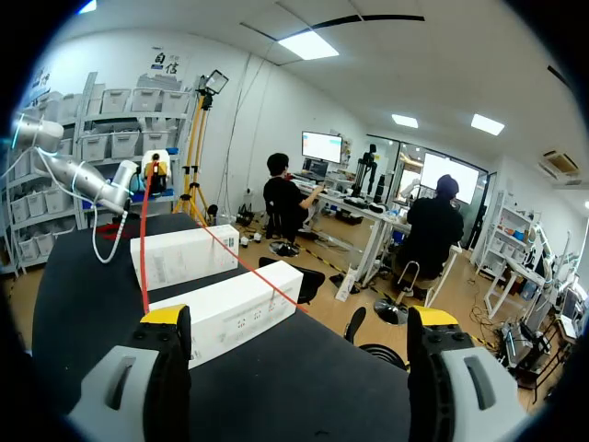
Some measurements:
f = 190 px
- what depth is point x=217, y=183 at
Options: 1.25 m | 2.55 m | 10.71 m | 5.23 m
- 2.55 m
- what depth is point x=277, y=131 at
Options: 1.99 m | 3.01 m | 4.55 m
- 3.01 m
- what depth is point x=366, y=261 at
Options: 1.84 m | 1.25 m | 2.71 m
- 1.84 m
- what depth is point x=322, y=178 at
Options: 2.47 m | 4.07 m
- 2.47 m
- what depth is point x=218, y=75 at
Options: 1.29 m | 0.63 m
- 1.29 m
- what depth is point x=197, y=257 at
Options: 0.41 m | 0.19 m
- 0.41 m
